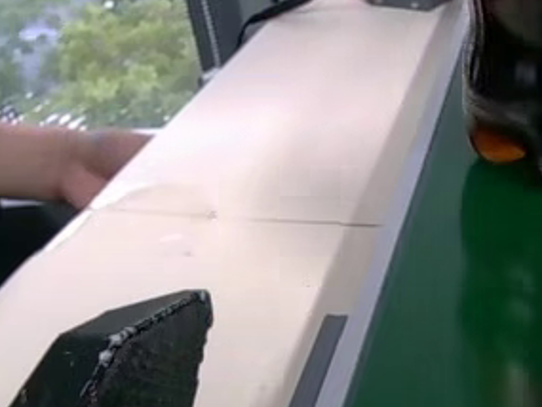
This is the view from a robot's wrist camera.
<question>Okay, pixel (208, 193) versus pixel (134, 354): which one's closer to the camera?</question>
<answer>Pixel (134, 354)</answer>
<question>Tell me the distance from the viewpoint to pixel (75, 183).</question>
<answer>744mm</answer>
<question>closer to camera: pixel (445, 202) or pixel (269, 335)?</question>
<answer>Pixel (445, 202)</answer>
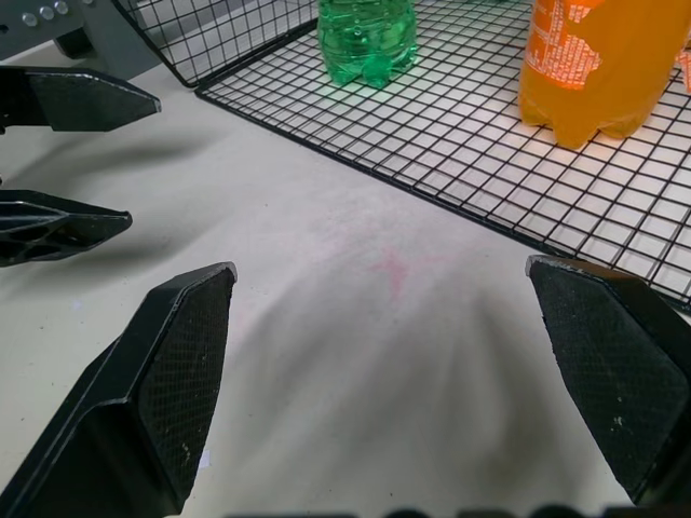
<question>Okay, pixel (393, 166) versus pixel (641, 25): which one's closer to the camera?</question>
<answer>Pixel (641, 25)</answer>
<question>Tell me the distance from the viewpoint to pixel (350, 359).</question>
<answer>145mm</answer>
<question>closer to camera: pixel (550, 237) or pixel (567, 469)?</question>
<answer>Pixel (567, 469)</answer>
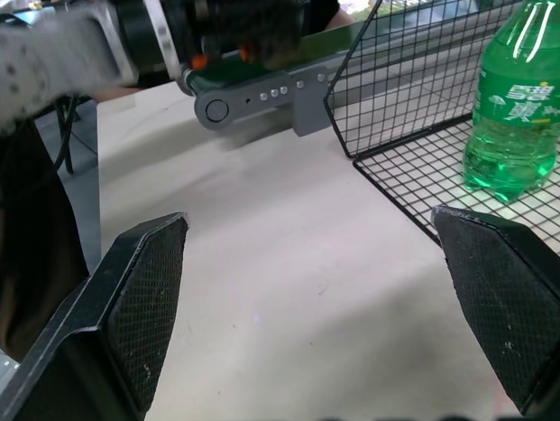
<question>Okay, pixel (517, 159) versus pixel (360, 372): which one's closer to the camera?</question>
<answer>Pixel (360, 372)</answer>
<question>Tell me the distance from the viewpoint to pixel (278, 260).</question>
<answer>257mm</answer>
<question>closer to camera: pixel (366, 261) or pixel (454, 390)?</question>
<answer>Pixel (454, 390)</answer>
